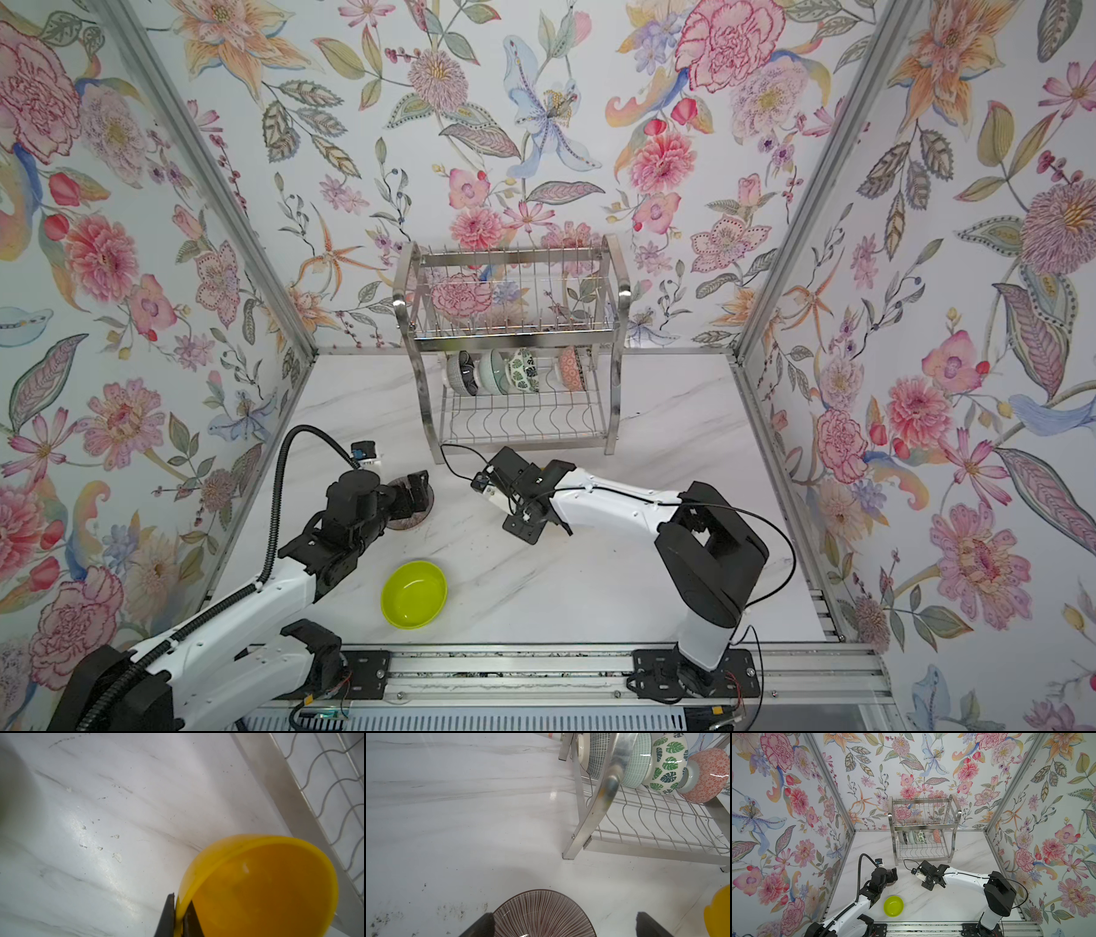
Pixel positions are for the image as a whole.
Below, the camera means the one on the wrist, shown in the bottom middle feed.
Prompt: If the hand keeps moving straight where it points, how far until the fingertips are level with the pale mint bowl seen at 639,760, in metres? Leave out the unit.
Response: 0.241

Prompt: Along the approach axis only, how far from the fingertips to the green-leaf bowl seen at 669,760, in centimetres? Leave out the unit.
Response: 25.4

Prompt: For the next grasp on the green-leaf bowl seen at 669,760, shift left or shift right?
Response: right

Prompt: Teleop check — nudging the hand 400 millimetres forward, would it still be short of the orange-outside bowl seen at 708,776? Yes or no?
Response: no

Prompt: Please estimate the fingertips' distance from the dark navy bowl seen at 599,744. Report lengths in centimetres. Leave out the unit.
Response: 26.4

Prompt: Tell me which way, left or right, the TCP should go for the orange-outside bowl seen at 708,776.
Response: right

